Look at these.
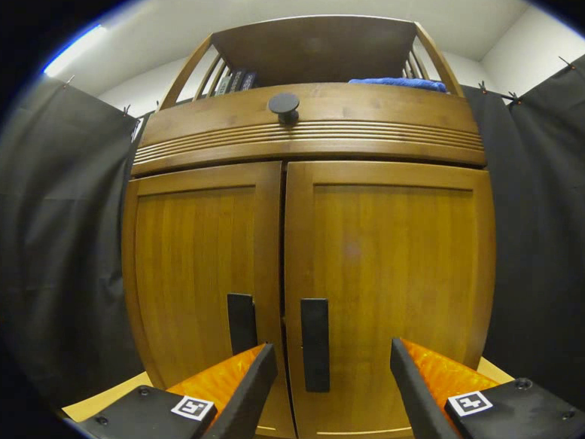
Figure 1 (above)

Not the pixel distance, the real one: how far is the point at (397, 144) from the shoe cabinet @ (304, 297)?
262 mm.
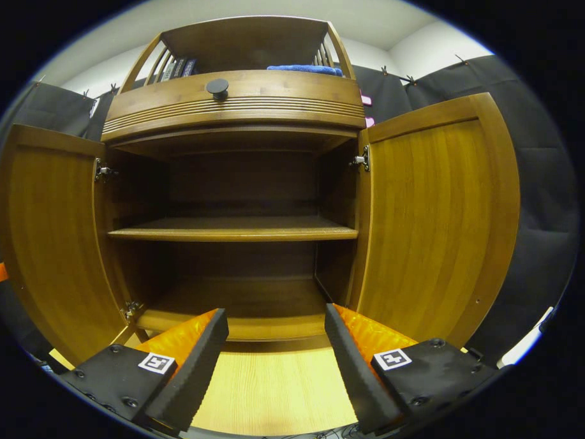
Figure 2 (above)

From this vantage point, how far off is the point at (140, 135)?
285 mm.
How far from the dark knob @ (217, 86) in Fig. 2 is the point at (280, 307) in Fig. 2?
652 mm.
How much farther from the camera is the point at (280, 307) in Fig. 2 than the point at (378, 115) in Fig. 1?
265 mm.
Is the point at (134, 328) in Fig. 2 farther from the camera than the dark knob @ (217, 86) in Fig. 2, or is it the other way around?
The point at (134, 328) in Fig. 2.
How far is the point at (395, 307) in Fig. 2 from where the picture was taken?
283 mm.
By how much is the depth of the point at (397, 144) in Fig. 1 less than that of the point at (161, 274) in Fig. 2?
270 mm.
